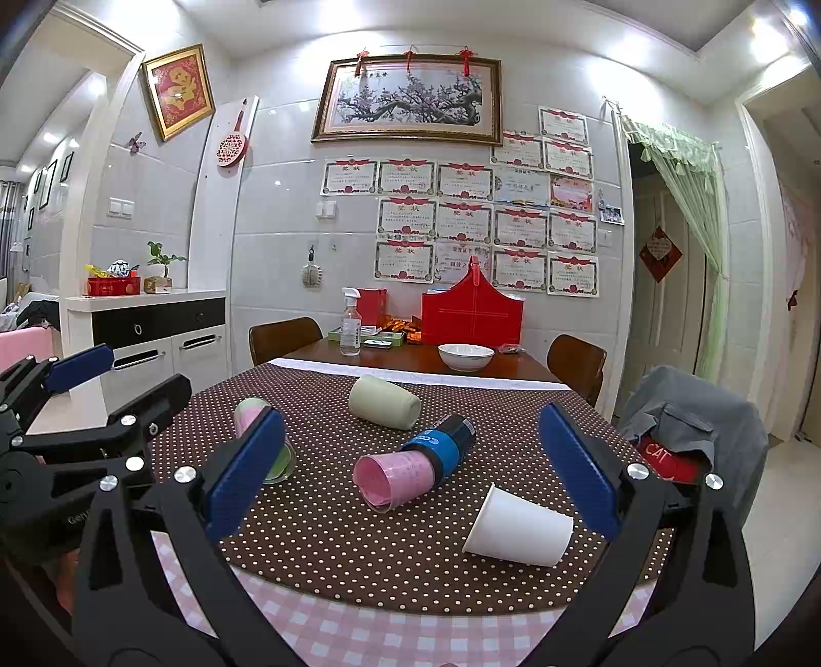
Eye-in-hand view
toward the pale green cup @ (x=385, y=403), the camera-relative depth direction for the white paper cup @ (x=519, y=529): farther
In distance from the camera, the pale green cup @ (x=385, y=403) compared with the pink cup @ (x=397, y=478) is farther.
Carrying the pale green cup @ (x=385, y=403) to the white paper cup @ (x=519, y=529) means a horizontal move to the right in the frame.
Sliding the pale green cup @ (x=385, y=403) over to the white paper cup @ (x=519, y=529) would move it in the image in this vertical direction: down.
